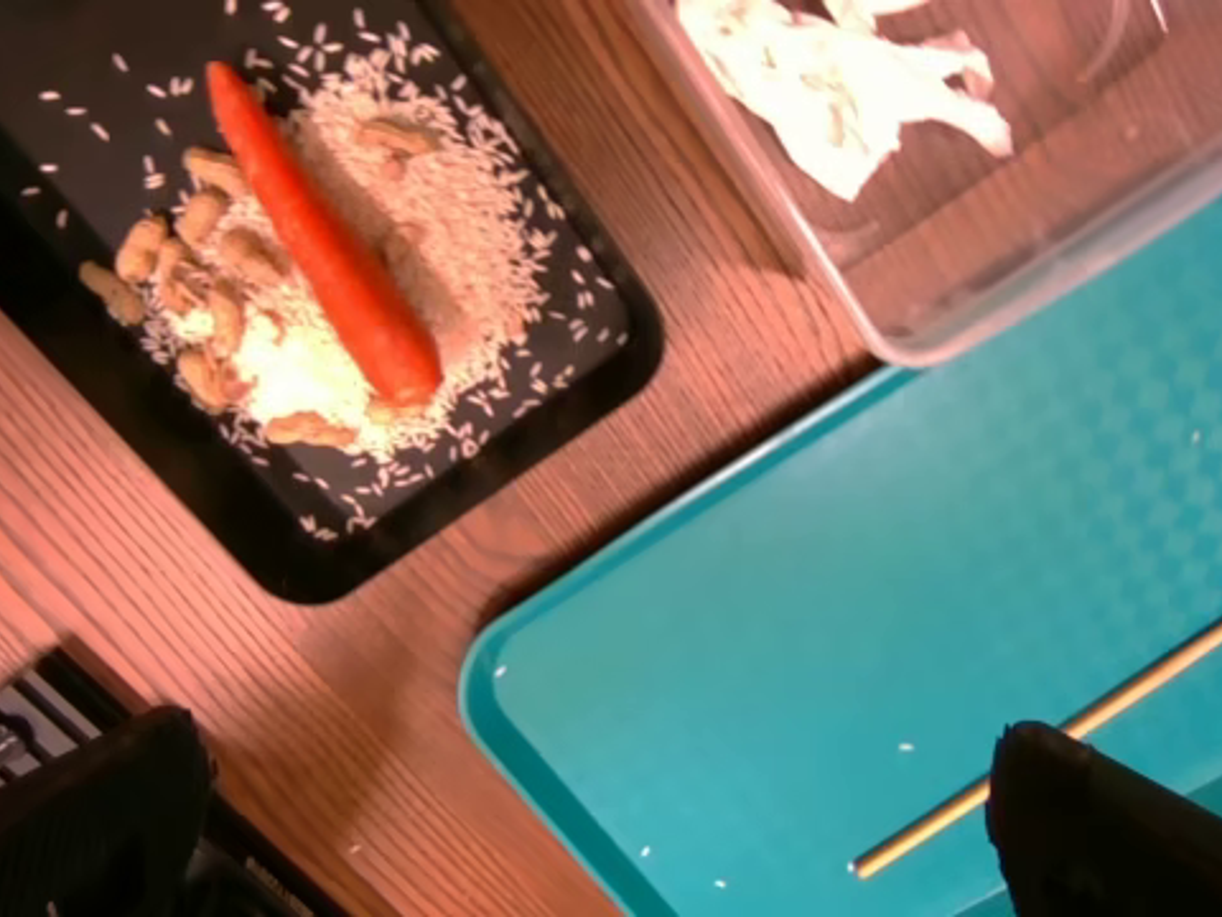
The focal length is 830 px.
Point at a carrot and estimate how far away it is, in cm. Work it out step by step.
Pixel: (380, 329)
Edges: (206, 79), (428, 399)
Apparent size = √((428 − 206)² + (399 − 79)²) = 389 px
Actual size ≈ 13.3 cm
Depth = focal length × actual size / apparent size = 830 × 13.3 / 389 = 28.4 cm
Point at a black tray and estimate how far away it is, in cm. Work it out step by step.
Pixel: (19, 49)
Edges: (50, 356), (474, 52)
Apparent size = √((474 − 50)² + (356 − 52)²) = 522 px
Actual size ≈ 18.8 cm
Depth = focal length × actual size / apparent size = 830 × 18.8 / 522 = 29.9 cm
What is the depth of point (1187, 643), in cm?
38.7
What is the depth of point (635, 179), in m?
0.317
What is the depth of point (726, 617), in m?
0.374
